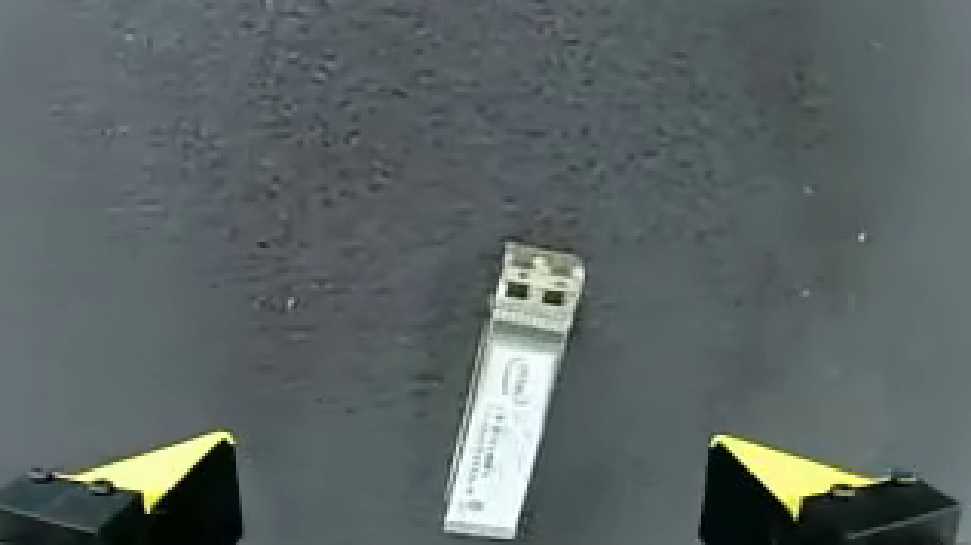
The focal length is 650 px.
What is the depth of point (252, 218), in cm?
11.4
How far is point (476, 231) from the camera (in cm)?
11.6
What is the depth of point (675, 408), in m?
0.119
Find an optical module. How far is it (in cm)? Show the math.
Pixel: (506, 390)
Opposite edges: (472, 383), (549, 403)
Size in pixels = sqrt((549 - 472)^2 + (403 - 383)^2) = 80 px
Actual size ≈ 1.4 cm
Depth = focal length * actual size / size in pixels = 650 * 1.4 / 80 = 11.4 cm
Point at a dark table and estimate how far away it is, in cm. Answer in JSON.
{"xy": [136, 75], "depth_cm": 11.2}
